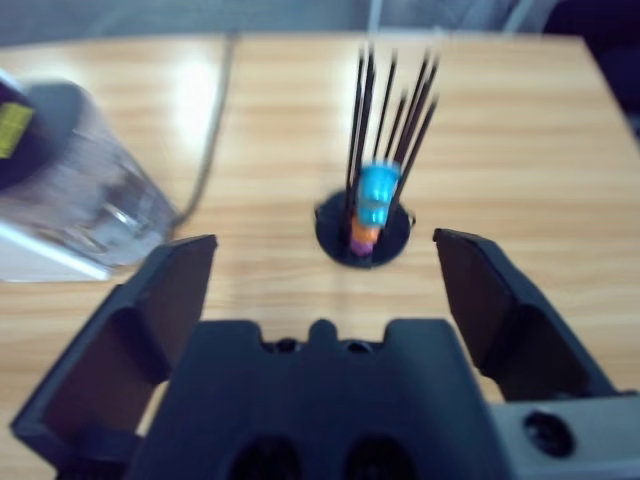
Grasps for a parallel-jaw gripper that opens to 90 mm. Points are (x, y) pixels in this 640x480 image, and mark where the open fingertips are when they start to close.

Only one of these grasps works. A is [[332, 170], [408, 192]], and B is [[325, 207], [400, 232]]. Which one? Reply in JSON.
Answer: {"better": "A", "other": "slips"}

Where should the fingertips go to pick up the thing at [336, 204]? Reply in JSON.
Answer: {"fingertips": [[336, 97], [402, 165]]}

